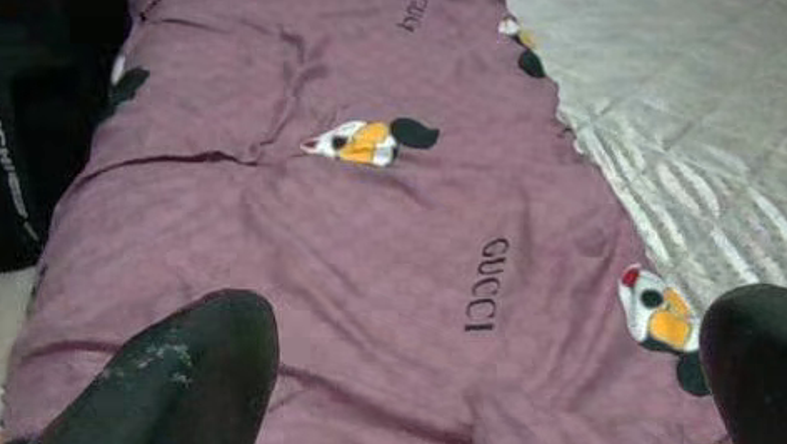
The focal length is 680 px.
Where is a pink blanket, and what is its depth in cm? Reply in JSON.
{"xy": [334, 141], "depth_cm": 65.1}
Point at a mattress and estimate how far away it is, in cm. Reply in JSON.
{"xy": [774, 116], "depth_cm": 83.6}
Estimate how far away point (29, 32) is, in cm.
90.7
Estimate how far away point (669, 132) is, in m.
0.774
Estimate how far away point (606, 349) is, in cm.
48.4
